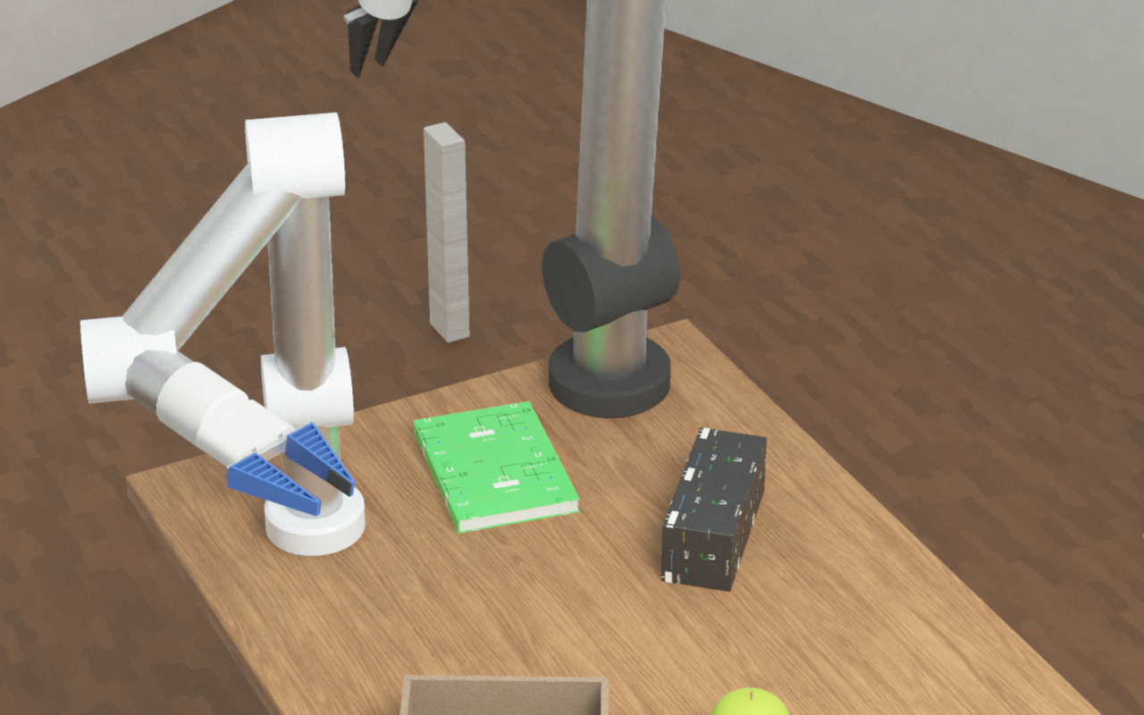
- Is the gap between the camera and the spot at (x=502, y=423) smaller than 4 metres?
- yes
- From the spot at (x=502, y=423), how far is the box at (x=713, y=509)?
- around 0.33 metres
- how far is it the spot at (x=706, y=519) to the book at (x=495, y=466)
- around 0.29 metres
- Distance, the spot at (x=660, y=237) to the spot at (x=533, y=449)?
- around 0.28 metres
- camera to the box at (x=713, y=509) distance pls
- around 2.77 metres
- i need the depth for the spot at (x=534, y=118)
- around 5.38 metres
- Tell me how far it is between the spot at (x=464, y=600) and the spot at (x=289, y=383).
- around 0.29 metres
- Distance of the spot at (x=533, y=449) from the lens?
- around 2.96 metres
